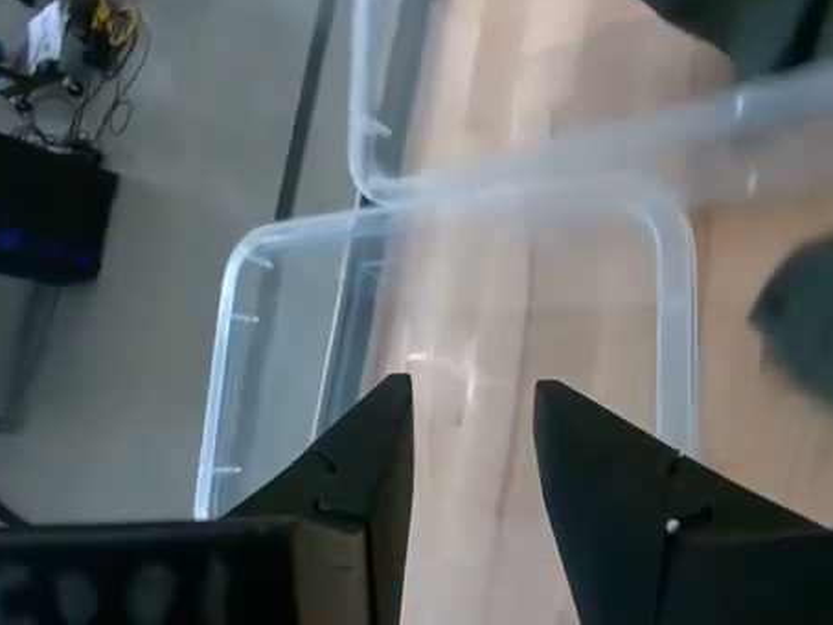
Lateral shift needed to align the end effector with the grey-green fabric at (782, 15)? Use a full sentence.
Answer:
The lateral move that lines the hand up with the grey-green fabric at (782, 15) is 18 centimetres to the right.
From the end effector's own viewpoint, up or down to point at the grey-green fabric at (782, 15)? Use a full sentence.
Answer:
In the camera picture, the jaws need to travel toward the grey-green fabric at (782, 15) by going up.
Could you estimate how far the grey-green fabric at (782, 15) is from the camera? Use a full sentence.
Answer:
From the lens, the grey-green fabric at (782, 15) is about 31 centimetres away.
